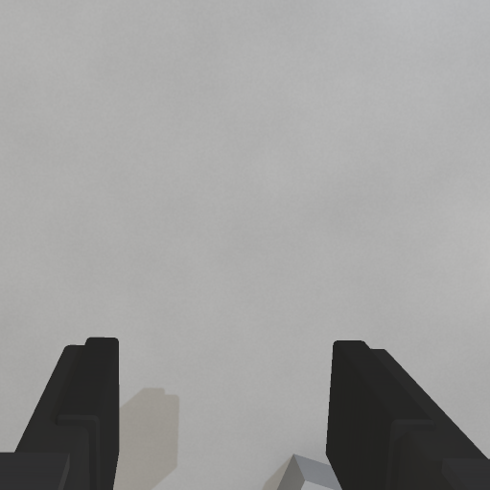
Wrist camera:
From where the picture was taken, the surface at (38, 97) is about 6.4 in away.
For the fingers to line up with the surface at (38, 97), the hand should shift 1.8 in to the left.
